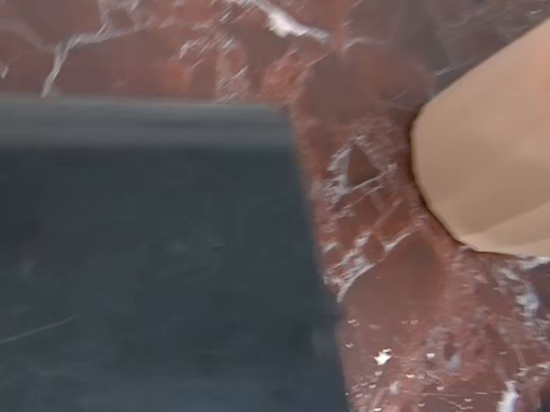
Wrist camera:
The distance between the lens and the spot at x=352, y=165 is 54.1 centimeters.
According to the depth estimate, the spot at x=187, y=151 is 22.2 centimeters from the camera.
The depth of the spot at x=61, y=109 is 19.3 centimeters.
